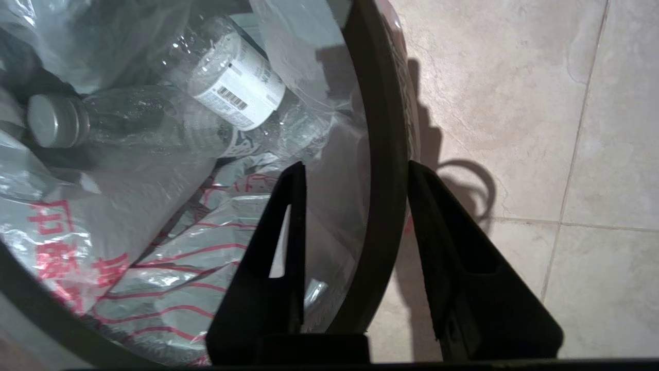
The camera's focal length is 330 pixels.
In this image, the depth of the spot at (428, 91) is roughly 37.7 cm.
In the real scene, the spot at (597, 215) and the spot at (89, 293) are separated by 48.4 cm, point to point.
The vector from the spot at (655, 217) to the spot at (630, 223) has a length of 2.4 cm.
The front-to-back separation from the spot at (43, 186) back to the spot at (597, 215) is 18.9 cm.
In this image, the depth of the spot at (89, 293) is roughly 18.7 cm.
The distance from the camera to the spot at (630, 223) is 37.0 cm.
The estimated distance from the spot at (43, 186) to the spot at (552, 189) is 46.0 cm.
